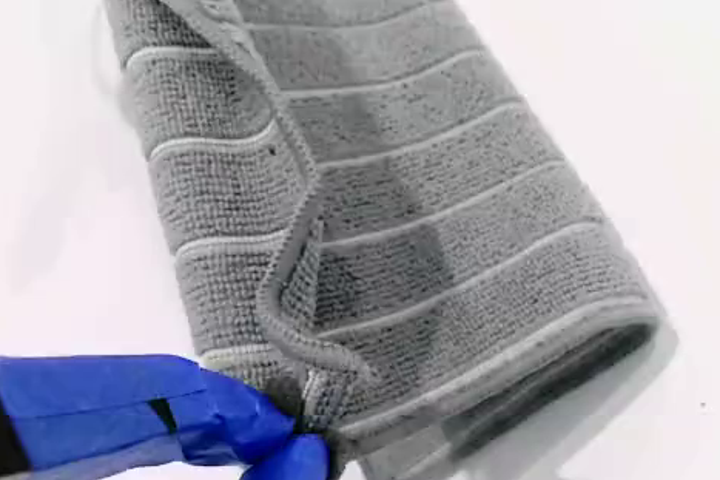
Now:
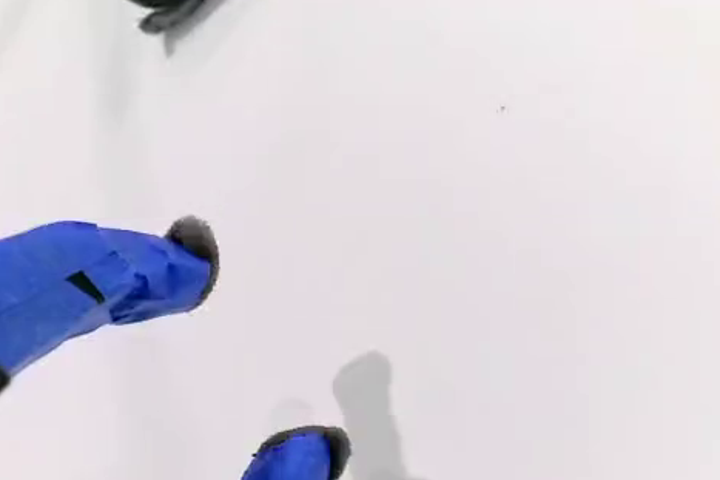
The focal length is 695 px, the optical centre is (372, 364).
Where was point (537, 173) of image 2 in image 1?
out of view
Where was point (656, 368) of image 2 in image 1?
out of view
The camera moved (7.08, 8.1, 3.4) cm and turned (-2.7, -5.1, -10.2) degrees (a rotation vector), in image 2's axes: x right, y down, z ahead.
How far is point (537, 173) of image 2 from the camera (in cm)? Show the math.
Same point in image 1: out of view, so can't triangulate
Depth by eye ≈ 15.0 cm
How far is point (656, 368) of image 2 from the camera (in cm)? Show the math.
Same point in image 1: out of view, so can't triangulate
Depth by eye ≈ 12.9 cm
